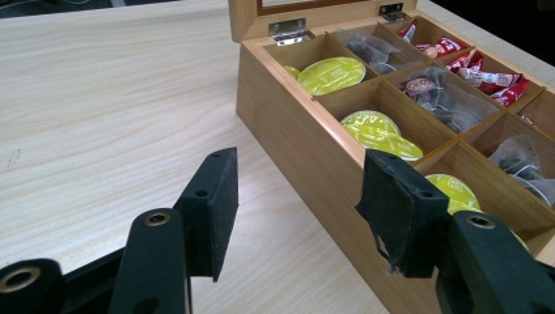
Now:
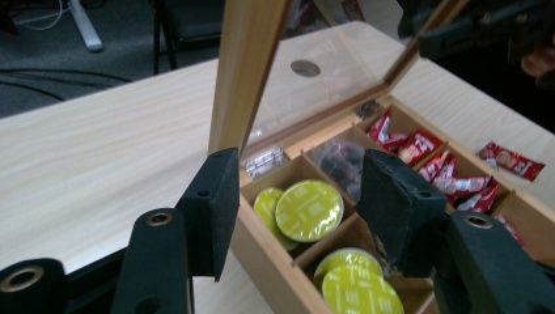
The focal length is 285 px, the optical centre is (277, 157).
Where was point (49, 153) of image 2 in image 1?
[82, 42]
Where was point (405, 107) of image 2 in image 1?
[431, 18]
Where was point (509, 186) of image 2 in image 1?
[540, 83]
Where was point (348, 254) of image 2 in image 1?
[368, 114]
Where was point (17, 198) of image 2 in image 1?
[52, 69]
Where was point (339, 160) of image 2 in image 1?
[364, 46]
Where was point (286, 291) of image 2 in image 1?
[304, 129]
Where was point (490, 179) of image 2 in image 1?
[519, 76]
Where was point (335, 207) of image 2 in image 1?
[357, 71]
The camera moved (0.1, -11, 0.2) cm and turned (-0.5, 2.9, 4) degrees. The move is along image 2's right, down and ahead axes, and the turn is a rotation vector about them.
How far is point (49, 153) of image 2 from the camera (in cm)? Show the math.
Same point in image 1: (82, 42)
Lens distortion: small
Corrected for the turn = (82, 42) rotated by (0.5, -2.9, -4) degrees = (51, 50)
Disparity in y = 50 - 153 = -103 px
Pixels from centre = 50 - 157 = -107 px
Depth = (focal length * move down - pixels from centre * move ahead) / disparity = (285 * (-11) - (-107) * 0.2) / (-103) = (-3135 - (-21.4)) / (-103) = -3113.6 / (-103) = 30.2 cm
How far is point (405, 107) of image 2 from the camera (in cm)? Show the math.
Same point in image 1: (431, 18)
Lens distortion: small
Corrected for the turn = (431, 18) rotated by (0.5, -2.9, -4) degrees = (404, 9)
Disparity in y = 9 - 107 = -98 px
Pixels from centre = 9 - 157 = -148 px
Depth = (focal length * move down - pixels from centre * move ahead) / disparity = (285 * (-11) - (-148) * 0.2) / (-98) = (-3135 - (-29.6)) / (-98) = -3105.4 / (-98) = 31.7 cm
